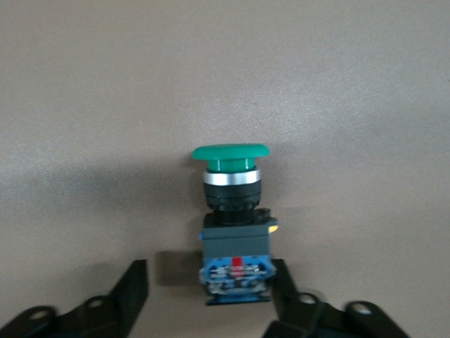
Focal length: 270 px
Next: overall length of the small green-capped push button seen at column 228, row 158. 1.2 inches
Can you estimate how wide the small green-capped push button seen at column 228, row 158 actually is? 0.5 inches
